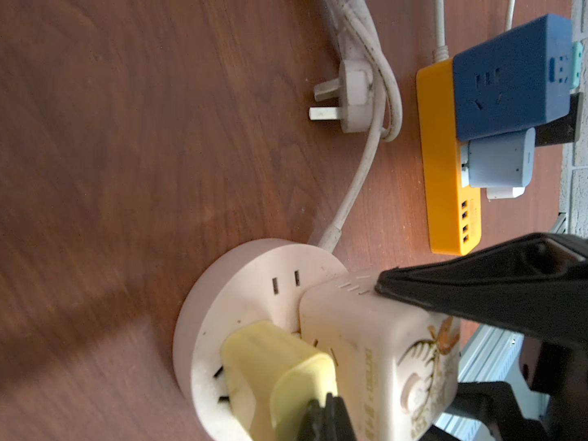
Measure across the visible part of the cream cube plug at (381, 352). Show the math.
Actual span ~ 8.3 cm
Endpoints: (309, 289), (445, 409)
Apparent span = sqrt((445 - 309)**2 + (409 - 289)**2) = 181 px
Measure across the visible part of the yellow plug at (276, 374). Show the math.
Actual span ~ 3.8 cm
Endpoints: (243, 426), (300, 338)
Apparent span = sqrt((300 - 243)**2 + (426 - 338)**2) = 105 px
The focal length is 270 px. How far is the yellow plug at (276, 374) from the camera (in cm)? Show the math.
Depth = focal length * actual span / apparent span = 270 * 3.8 / 105 = 9.8 cm
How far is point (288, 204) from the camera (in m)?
0.16
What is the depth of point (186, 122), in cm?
11.8
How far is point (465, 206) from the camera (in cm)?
24.5
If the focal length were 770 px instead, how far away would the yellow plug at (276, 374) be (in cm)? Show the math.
Depth = focal length * actual span / apparent span = 770 * 3.8 / 105 = 27.9 cm
